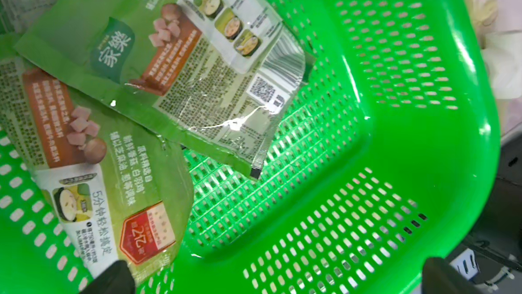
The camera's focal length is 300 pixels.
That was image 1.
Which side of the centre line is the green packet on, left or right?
Left
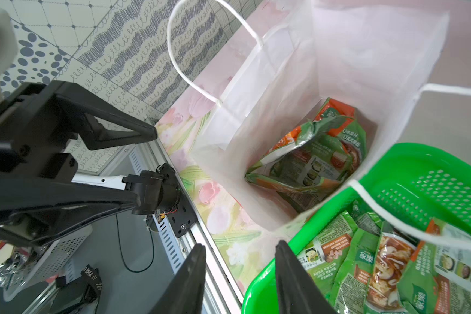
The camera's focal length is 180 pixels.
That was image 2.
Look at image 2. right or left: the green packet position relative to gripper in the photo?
Right
